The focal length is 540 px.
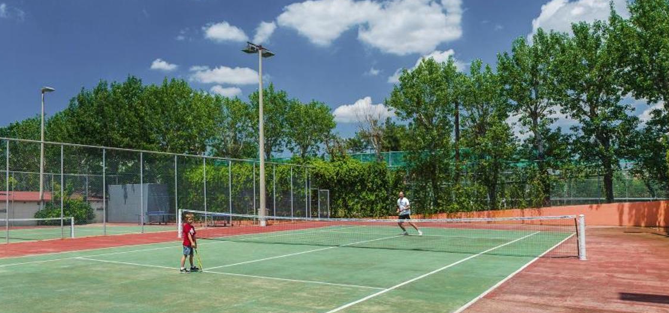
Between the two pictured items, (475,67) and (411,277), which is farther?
(475,67)

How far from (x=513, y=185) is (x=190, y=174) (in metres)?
22.5

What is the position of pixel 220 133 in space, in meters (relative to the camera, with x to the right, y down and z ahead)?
(-11.97, -2.43, 55.46)

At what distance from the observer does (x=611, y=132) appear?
38020 mm

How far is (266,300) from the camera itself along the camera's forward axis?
908 cm

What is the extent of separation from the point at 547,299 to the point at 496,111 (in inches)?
1318

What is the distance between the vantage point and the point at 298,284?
35.3 feet

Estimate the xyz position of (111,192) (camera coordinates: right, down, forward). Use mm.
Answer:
(-13002, 2086, 29970)

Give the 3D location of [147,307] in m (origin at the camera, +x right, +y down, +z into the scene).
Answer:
(-2.99, 2.41, 8.26)

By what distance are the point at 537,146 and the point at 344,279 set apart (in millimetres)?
31714

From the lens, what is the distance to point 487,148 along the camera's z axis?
132 feet

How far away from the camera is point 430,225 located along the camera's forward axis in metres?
33.1

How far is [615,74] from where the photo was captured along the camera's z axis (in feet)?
125

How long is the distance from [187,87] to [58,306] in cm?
4623

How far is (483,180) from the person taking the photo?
40356 mm

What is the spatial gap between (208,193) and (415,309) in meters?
22.0

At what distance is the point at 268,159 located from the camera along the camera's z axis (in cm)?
5144

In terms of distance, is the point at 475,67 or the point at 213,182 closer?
the point at 213,182

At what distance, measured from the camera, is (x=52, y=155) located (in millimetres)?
28986

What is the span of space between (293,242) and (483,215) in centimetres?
2231

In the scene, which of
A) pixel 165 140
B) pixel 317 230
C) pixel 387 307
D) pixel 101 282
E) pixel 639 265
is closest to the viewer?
pixel 387 307

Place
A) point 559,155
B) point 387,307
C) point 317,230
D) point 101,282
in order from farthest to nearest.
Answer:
point 559,155
point 317,230
point 101,282
point 387,307

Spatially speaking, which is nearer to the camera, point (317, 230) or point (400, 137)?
point (317, 230)
